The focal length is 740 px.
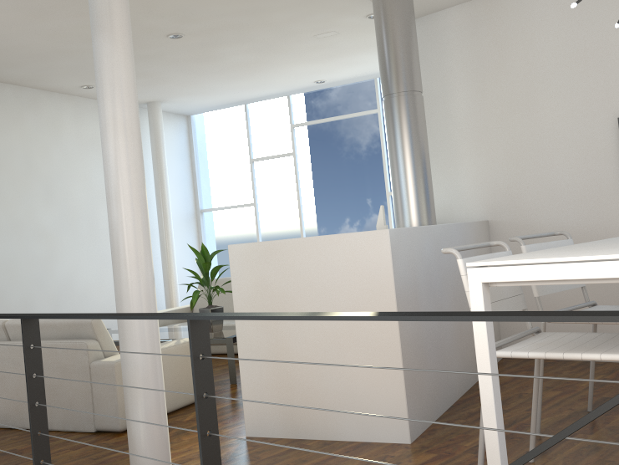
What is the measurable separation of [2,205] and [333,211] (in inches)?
133

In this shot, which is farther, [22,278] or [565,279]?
[22,278]

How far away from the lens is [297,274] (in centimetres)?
312

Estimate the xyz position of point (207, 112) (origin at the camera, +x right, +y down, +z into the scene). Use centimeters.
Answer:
(-118, -139, 852)

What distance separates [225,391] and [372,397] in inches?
59.8

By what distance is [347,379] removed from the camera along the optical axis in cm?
304

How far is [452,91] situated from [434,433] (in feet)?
7.95

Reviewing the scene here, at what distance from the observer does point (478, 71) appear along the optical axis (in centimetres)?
460

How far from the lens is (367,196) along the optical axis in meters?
7.72

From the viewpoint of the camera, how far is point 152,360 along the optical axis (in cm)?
264

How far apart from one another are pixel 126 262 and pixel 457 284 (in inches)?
72.5

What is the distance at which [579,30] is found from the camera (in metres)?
4.18

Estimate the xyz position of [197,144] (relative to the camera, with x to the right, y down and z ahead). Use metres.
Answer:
(-1.31, -1.03, 8.59)

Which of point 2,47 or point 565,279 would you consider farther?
point 2,47

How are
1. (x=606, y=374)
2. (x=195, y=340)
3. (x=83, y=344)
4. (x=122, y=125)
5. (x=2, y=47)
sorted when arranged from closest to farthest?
(x=195, y=340) → (x=122, y=125) → (x=83, y=344) → (x=606, y=374) → (x=2, y=47)

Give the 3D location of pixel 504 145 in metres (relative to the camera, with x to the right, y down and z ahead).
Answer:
(1.17, -0.52, 4.52)

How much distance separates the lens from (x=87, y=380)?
3.55 meters

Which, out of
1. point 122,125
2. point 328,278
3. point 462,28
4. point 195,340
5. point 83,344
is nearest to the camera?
point 195,340

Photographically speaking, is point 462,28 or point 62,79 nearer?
point 462,28

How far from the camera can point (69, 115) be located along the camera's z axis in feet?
22.4

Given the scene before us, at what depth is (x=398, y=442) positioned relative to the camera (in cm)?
296

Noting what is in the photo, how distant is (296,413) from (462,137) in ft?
7.55

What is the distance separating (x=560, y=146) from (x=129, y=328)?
2.79m
